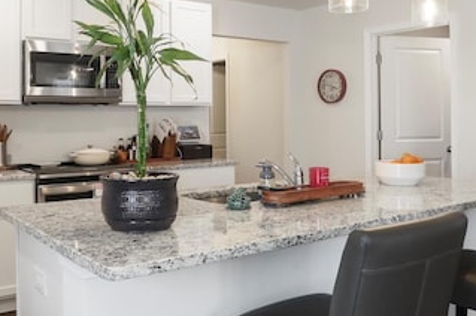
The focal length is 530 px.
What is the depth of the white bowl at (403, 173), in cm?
255.3
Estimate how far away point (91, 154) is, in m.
4.012
